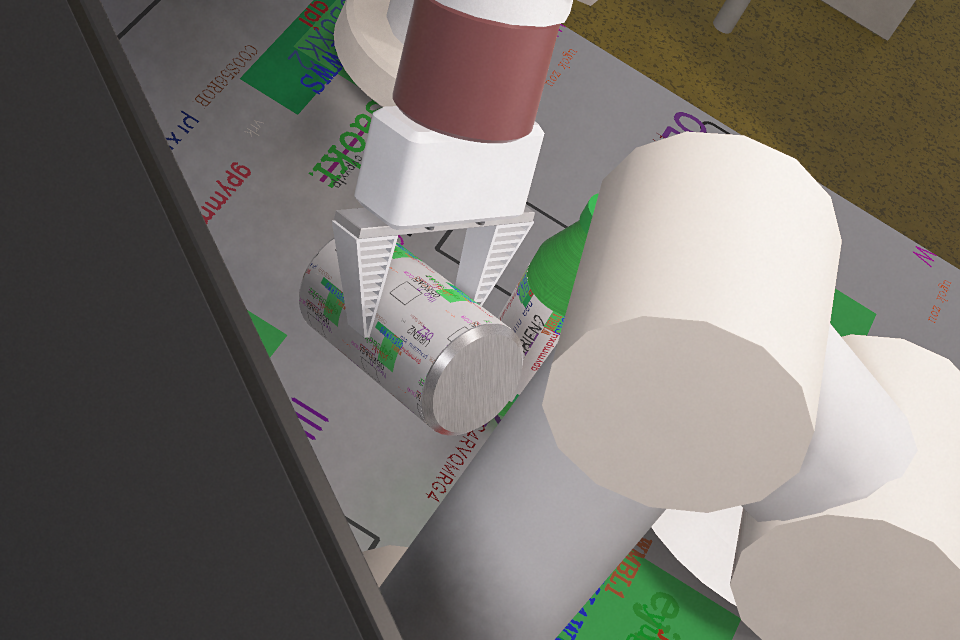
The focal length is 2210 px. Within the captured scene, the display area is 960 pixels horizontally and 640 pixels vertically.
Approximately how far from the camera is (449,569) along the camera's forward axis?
94.1 centimetres

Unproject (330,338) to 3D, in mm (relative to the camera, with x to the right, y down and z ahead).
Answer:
(-80, 10, 1188)

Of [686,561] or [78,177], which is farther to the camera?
[686,561]

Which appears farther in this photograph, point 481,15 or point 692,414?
point 481,15

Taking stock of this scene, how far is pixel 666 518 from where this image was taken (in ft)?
4.489

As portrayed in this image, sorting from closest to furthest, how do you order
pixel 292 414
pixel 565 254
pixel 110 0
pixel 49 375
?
pixel 292 414, pixel 49 375, pixel 565 254, pixel 110 0

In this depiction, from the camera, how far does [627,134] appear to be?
5.319 ft

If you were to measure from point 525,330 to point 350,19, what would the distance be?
1.029 feet

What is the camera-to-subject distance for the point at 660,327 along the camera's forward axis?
0.787 meters

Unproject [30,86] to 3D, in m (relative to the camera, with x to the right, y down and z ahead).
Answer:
(-0.173, -0.090, 0.850)

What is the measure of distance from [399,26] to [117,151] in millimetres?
759

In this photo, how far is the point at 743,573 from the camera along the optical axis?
0.926 meters

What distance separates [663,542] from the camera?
135.1 centimetres

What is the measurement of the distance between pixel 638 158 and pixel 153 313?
208 millimetres

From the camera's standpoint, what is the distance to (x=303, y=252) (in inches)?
55.81

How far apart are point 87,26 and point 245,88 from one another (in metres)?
0.700

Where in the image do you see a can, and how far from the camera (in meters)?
(420, 341), 1.127 meters

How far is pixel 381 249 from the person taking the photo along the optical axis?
112.9 cm
